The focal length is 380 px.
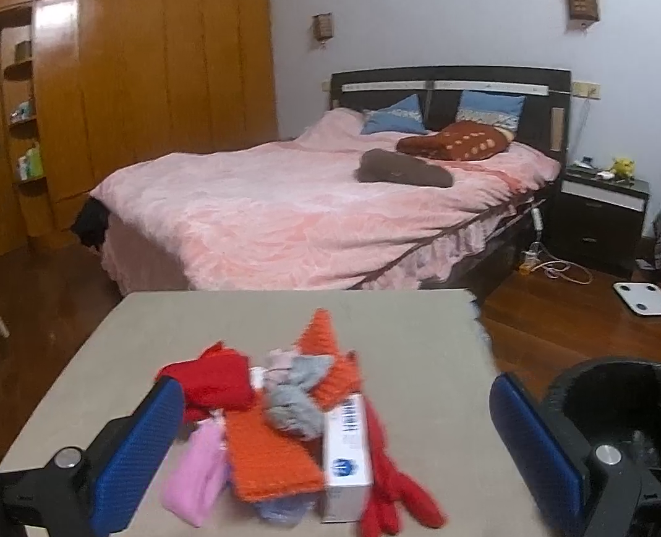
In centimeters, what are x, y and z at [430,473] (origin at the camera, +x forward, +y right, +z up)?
(29.3, 8.8, -18.1)

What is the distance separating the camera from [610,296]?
4.578 feet

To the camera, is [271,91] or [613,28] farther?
[271,91]

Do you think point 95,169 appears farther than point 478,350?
Yes

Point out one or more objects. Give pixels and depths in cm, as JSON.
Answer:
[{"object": "white box", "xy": [346, 456], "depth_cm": 26.2}, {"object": "red glove", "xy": [396, 496], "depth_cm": 25.0}, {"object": "orange strip", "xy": [272, 459], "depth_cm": 25.1}]

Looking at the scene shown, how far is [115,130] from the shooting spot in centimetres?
259.5

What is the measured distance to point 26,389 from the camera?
1082mm

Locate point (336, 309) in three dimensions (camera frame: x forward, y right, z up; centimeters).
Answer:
(56.2, 0.8, -6.0)

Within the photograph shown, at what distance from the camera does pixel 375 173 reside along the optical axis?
4.201 feet

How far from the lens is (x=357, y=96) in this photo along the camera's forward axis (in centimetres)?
279.3

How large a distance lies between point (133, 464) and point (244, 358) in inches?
11.09

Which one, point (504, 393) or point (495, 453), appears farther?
point (495, 453)

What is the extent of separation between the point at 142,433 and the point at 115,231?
1.624 m

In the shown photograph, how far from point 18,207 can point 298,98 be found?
2795 millimetres

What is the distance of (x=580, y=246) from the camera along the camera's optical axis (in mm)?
1669

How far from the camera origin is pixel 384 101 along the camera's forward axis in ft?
8.630

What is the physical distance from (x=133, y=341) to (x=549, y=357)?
4.036 feet

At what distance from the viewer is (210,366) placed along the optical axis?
332mm
